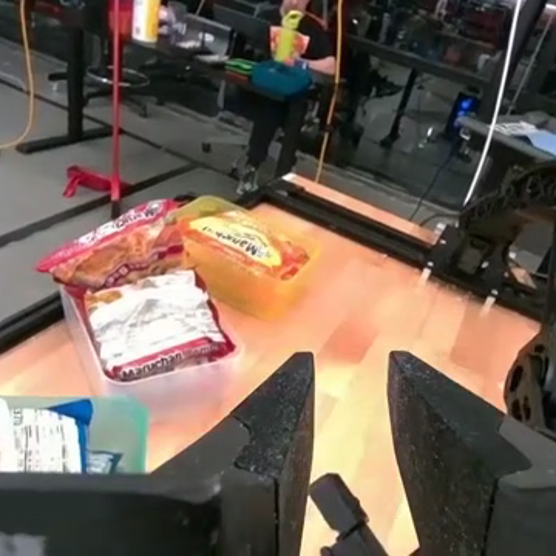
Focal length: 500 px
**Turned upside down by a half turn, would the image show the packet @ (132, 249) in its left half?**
no

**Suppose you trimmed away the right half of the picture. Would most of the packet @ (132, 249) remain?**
yes

